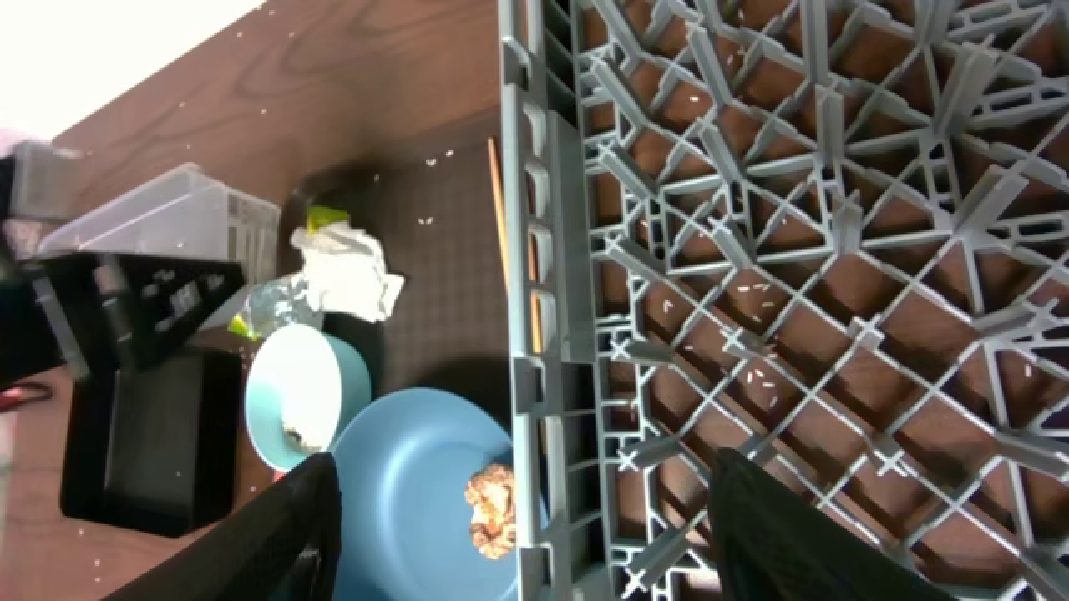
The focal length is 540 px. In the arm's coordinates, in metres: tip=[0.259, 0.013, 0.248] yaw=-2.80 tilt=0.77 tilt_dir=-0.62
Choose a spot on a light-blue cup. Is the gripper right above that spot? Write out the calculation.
Light-blue cup: at (309, 369)
Where the gripper would land: (743, 428)
Error right in the image ≈ -0.353 m
Error up in the image ≈ 0.039 m
Image right, in the arm's axes = (cos(yaw), sin(yaw)) = (cos(-2.80), sin(-2.80)) = (-0.942, -0.335)
Image up, in the arm's axes = (-sin(yaw), cos(yaw)) = (0.335, -0.942)
Move = error right × image right + error up × image up = -0.353 × (-0.942, -0.335) + 0.039 × (0.335, -0.942) = (0.346, 0.082) m
New position = tip + move = (0.259, 0.013) + (0.346, 0.082) = (0.605, 0.095) m
Length of the move = √(0.346² + 0.082²) = 0.356 m
Lined up (within 0.02 m)? 0.356 ≥ 0.02, so no
